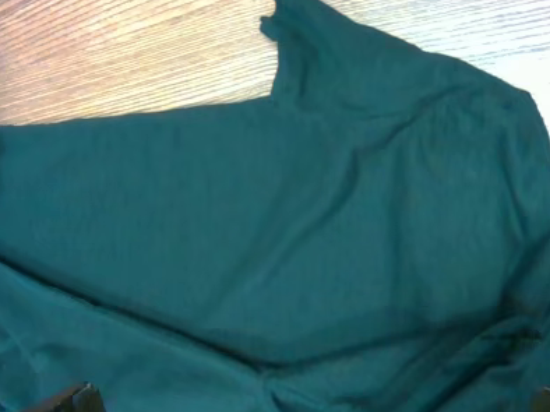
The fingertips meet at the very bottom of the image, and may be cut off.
<question>How far are the gripper fingertips from the fabric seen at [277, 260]?
(1) 0.10 m
(2) 0.26 m
(3) 0.17 m</question>
<answer>(2) 0.26 m</answer>
